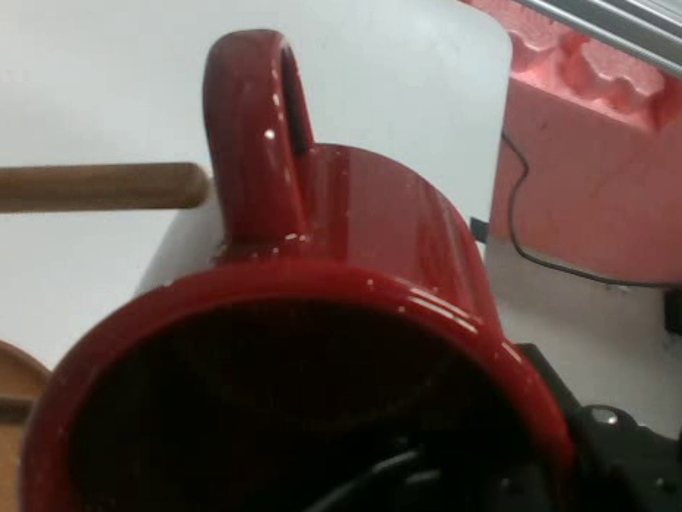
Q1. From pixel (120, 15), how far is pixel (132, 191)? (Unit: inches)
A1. 17.3 in

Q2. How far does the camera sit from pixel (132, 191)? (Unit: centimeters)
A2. 17.4 cm

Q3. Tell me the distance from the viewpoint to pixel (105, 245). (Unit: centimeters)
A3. 49.5 cm

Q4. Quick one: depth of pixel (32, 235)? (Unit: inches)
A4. 19.1 in

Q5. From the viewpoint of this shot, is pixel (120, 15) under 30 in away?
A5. Yes

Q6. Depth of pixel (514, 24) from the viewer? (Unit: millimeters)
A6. 1063 mm

